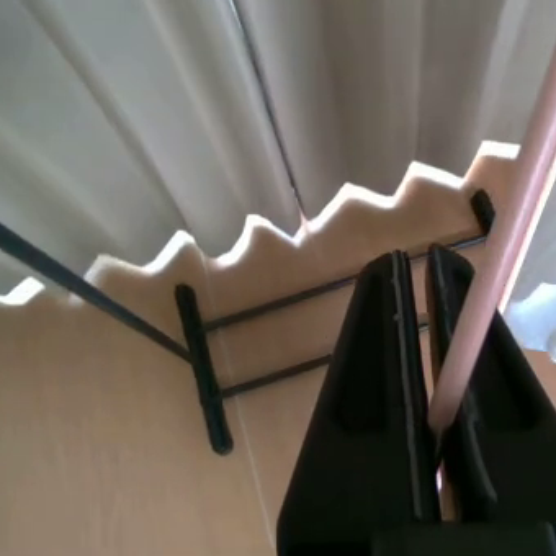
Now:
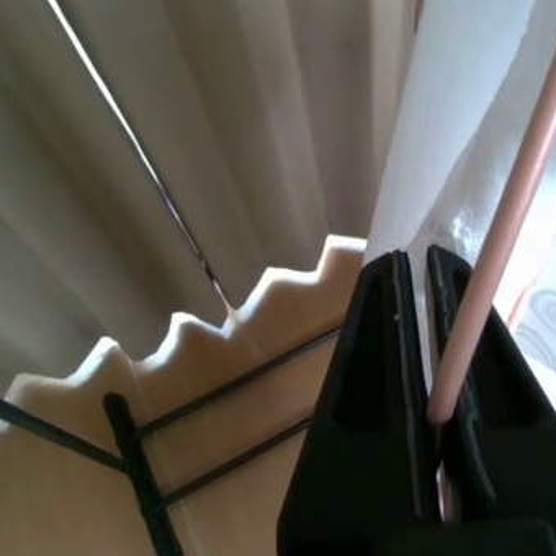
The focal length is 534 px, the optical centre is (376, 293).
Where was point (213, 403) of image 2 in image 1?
[276, 311]
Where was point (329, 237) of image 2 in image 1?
[413, 166]
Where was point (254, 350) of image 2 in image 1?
[322, 264]
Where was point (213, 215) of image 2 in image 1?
[306, 129]
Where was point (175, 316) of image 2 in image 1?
[250, 218]
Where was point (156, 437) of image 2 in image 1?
[220, 333]
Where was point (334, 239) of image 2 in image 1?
[418, 168]
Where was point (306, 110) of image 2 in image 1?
[423, 32]
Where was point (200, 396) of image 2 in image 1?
[264, 302]
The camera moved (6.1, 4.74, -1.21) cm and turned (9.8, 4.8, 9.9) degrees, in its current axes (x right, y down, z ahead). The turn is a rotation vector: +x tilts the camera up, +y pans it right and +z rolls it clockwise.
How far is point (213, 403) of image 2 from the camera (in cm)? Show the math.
In image 1: (276, 311)
Lens distortion: small
Corrected for the turn = (276, 311) rotated by (-9.8, -4.8, -9.9) degrees = (239, 427)
Disparity in x = 239 - 213 = 26 px
Pixels from centre = 239 - 376 = -137 px
Depth = (focal length · move right - pixels from centre · move ahead) / disparity = (534 · 6.1 - (-137) · (-1.21)) / 26 = (3257.4 - 165.77) / 26 = 3091.63 / 26 = 118.9 cm
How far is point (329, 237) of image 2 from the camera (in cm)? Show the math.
In image 1: (413, 166)
Lens distortion: small
Corrected for the turn = (413, 166) rotated by (-9.8, -4.8, -9.9) degrees = (354, 259)
Disparity in x = 354 - 329 = 25 px
Pixels from centre = 354 - 376 = -22 px
Depth = (focal length · move right - pixels from centre · move ahead) / disparity = (534 · 6.1 - (-22) · (-1.21)) / 25 = (3257.4 - 26.62) / 25 = 3230.78 / 25 = 129.2 cm
